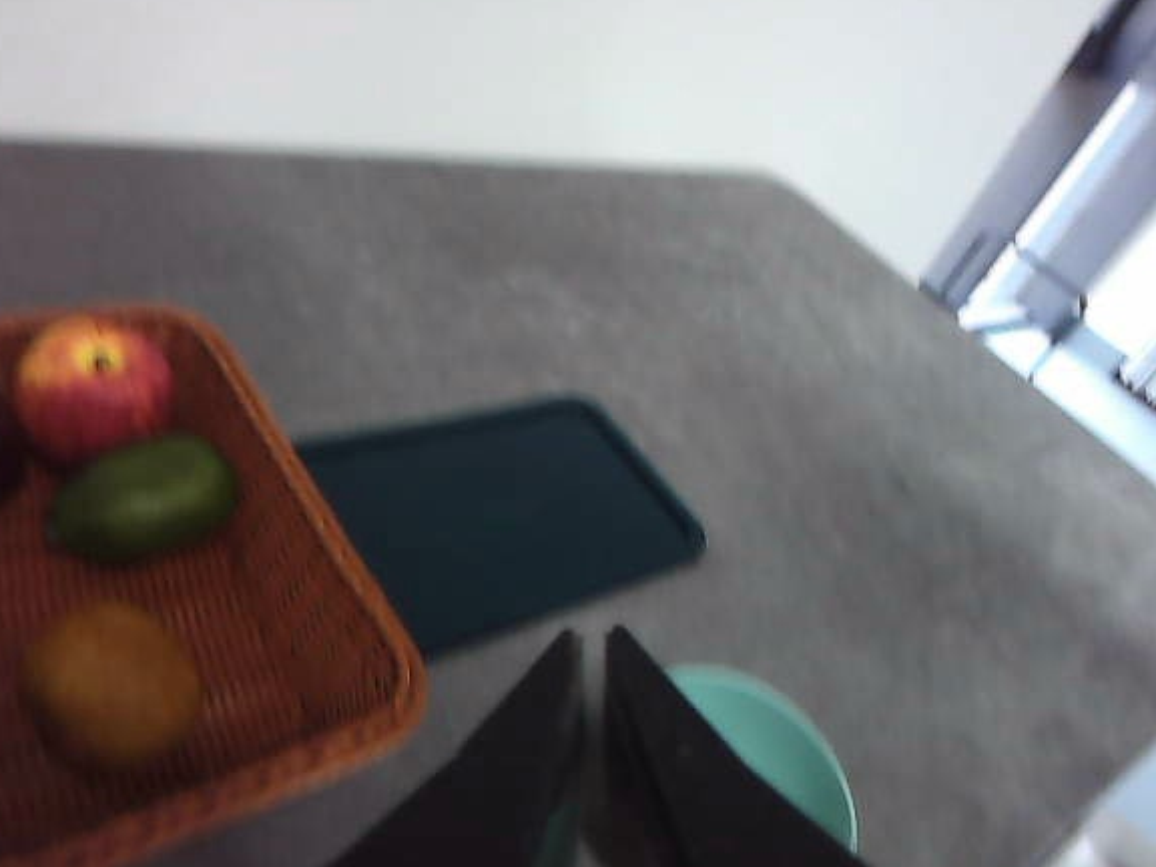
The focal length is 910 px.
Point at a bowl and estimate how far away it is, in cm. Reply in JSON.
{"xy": [771, 745], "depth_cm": 47.3}
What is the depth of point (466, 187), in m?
0.90
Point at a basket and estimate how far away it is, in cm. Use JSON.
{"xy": [342, 615], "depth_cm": 41.2}
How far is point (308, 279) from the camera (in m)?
0.69
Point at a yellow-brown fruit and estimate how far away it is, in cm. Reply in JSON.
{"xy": [113, 683], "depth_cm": 35.0}
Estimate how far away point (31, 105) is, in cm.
67.5
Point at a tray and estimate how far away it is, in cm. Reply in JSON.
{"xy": [480, 518], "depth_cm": 55.9}
